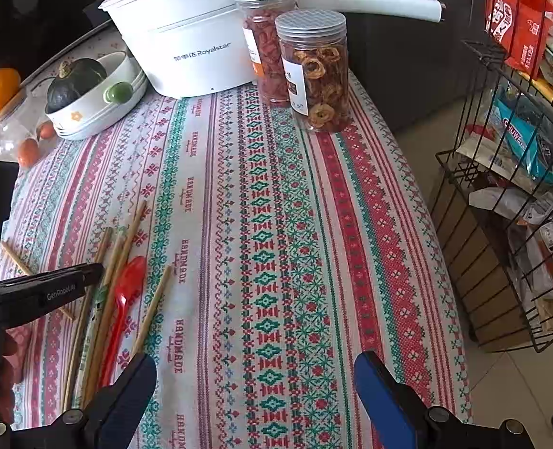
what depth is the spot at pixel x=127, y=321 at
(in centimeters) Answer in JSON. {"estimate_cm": 21.0}
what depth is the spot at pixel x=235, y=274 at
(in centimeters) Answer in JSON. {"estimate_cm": 21.7}
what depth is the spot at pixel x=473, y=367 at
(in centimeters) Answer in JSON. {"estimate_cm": 39.2}
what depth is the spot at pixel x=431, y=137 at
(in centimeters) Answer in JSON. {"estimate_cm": 68.1}
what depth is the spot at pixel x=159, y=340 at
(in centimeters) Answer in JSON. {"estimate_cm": 19.8}
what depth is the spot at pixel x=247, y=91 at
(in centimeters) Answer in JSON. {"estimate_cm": 34.8}
